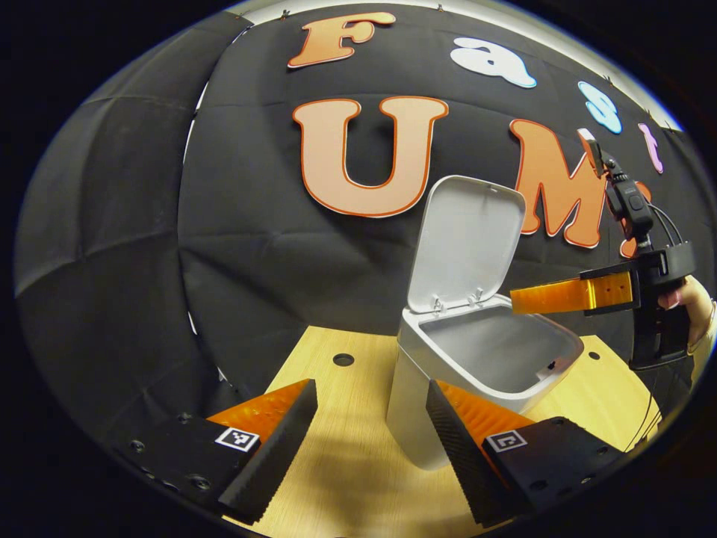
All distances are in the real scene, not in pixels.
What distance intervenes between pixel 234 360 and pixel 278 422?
732mm

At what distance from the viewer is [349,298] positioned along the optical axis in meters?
0.640

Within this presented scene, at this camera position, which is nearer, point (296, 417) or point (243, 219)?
point (296, 417)

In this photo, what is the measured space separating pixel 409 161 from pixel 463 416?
470 mm

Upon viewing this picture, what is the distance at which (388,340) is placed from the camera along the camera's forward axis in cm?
69.8

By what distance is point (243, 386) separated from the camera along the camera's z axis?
2.359 feet

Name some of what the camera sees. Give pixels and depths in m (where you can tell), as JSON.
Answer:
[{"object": "wooden table", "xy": [339, 478]}, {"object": "white desktop bin", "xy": [414, 403], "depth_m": 0.271}]

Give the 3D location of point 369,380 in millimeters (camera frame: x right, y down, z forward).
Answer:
(24, 308, 525)

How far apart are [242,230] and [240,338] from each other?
1.222 ft

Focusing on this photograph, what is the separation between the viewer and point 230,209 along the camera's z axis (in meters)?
0.487

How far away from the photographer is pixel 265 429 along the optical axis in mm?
79

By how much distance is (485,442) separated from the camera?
0.196 ft

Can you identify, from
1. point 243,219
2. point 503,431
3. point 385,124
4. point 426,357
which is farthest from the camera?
point 243,219

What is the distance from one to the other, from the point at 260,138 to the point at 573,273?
909 millimetres

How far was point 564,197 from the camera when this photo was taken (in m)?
0.392

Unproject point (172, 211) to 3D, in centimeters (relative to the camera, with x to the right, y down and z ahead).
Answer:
(-44.6, -15.9, 43.0)

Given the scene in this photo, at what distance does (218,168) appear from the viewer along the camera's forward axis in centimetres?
44.1

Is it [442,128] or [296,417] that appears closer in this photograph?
[296,417]
